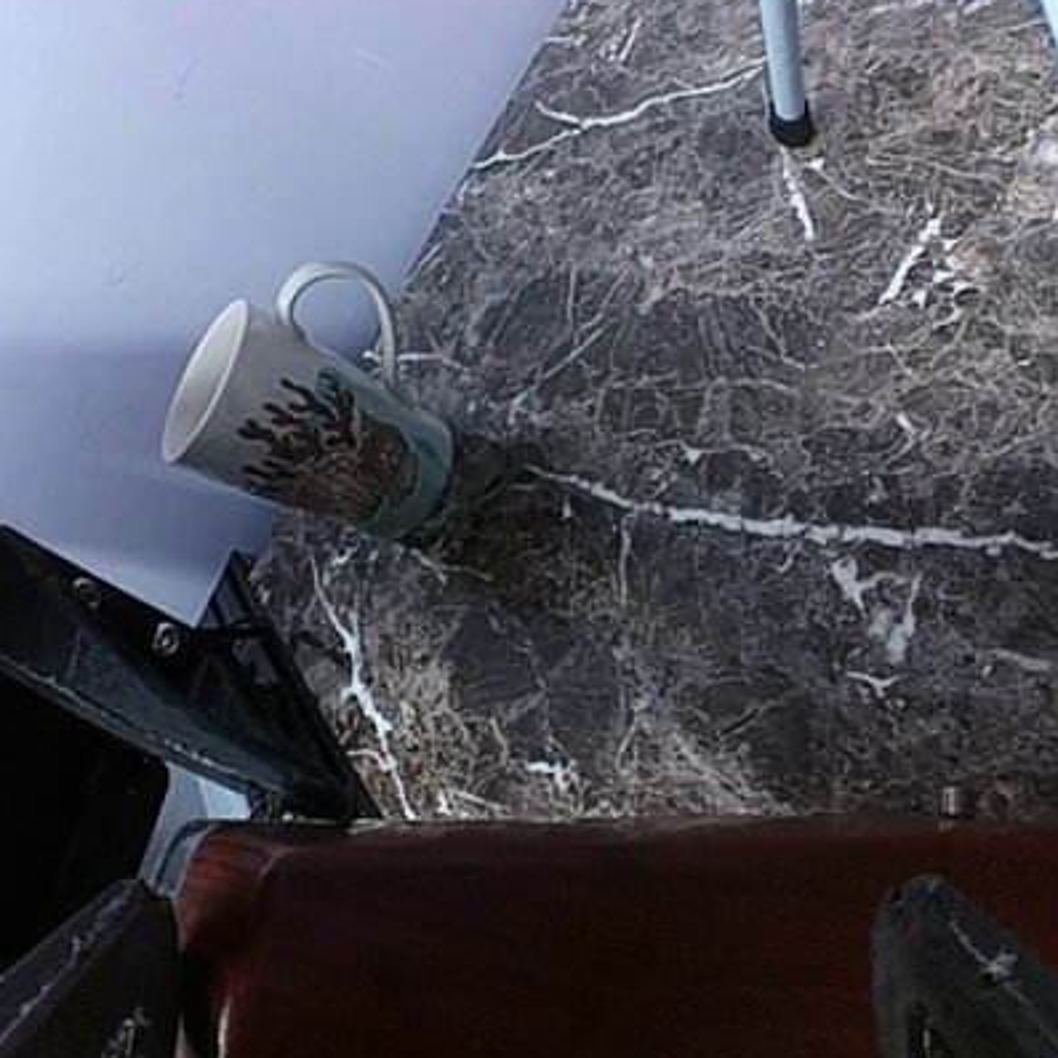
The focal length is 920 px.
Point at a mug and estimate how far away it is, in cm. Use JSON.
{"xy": [278, 419], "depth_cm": 43.2}
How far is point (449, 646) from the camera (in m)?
0.43
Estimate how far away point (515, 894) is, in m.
0.10
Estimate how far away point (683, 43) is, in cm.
49.3
